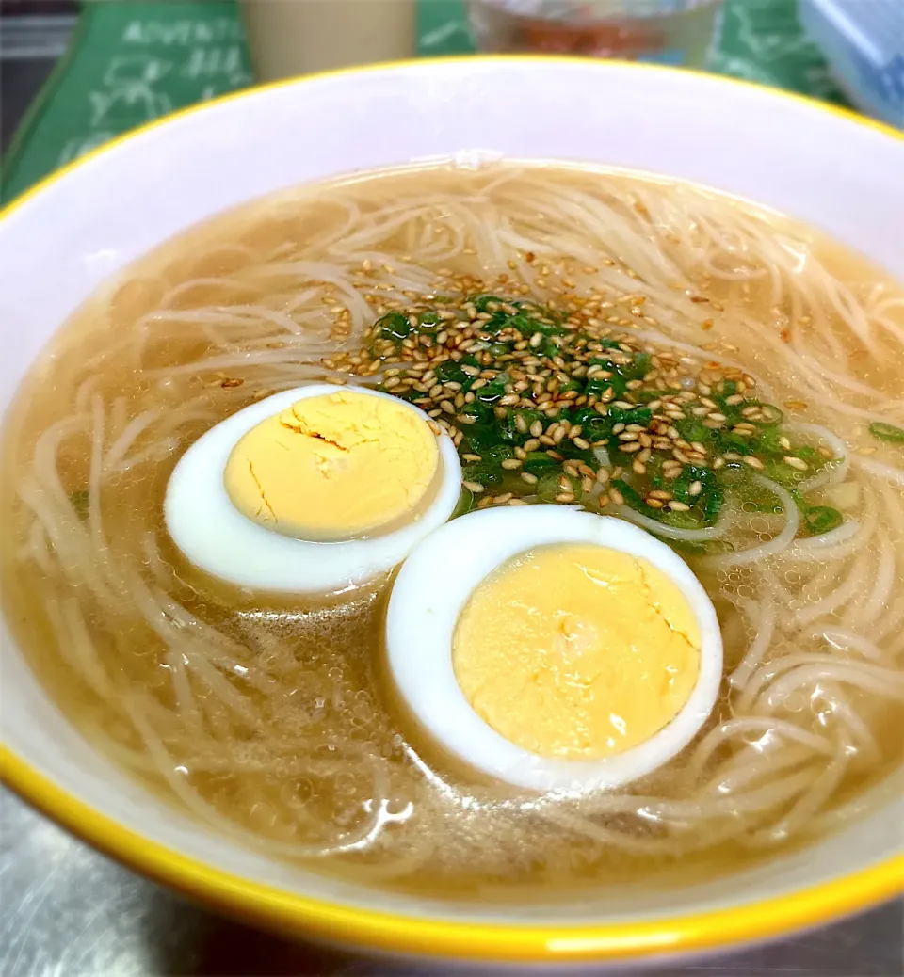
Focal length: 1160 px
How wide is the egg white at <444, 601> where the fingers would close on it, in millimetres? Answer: Maybe 42 millimetres.
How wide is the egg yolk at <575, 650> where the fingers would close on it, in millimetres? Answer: Maybe 36 millimetres.
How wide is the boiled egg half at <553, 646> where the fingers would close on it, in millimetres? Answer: Maybe 41 millimetres.
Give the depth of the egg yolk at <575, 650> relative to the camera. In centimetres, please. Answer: 16.7 centimetres.
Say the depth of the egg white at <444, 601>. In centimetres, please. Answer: 17.4 centimetres.
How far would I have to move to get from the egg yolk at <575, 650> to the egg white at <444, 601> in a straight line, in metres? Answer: My estimate is 0.021 metres.
